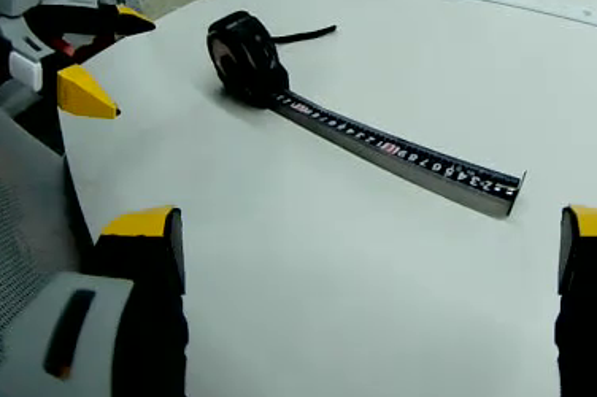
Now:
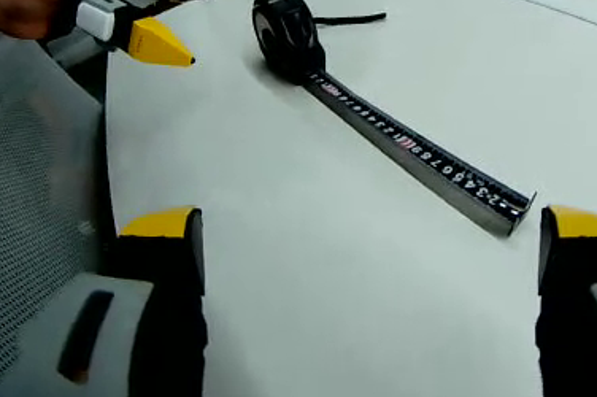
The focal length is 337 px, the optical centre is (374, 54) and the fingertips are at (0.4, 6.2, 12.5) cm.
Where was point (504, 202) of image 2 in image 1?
[498, 186]
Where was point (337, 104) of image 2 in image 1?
[310, 121]
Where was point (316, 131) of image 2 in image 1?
[291, 149]
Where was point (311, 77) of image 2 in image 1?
[278, 98]
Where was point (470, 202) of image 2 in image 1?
[464, 192]
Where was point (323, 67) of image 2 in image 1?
[287, 87]
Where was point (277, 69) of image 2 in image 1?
[238, 94]
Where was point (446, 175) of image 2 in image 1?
[437, 172]
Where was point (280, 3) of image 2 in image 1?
[239, 27]
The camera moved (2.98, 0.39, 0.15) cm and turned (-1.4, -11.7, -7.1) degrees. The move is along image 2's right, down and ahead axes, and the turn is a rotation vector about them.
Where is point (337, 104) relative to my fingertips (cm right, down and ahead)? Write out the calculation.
Match in image 1: (310, 121)
Lens distortion: small
With the camera's turn undone = (310, 121) rotated by (1.4, 11.7, 7.1) degrees = (372, 107)
Disparity in x = 372 - 337 = 35 px
Pixels from centre = 372 - 374 = -2 px
Depth = (focal length * move right - pixels from centre * move ahead) / disparity = (337 * 2.98 - (-2) * 0.15) / 35 = (1004.26 - (-0.3)) / 35 = 1004.56 / 35 = 28.7 cm
Right of the camera = (x - centre x) * depth / focal length = (337 - 374) * 28.7 / 337 = -3.2 cm
Down from the camera = (y - centre y) * depth / focal length = (104 - 54) * 28.7 / 337 = 4.3 cm
From the fingertips = (right, down, depth) - fingertips = (-3.2, 4.3, 28.7) - (0.4, 6.2, 12.5) = (-3.6, -1.9, 16.2) cm
If I closed now, would that point be between the fingertips? no
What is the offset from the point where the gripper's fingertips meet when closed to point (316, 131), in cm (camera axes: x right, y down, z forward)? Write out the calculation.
Match in image 1: (291, 149)
Lens distortion: too large to triangulate
Depth: about 27.4 cm
Right of the camera: about -4.8 cm
Down from the camera: about 6.4 cm
From the fingertips = (right, down, depth) - fingertips = (-4.8, 6.4, 27.4) - (0.4, 6.2, 12.5) = (-5.2, 0.2, 14.9) cm
If I closed now, would that point be between the fingertips? no
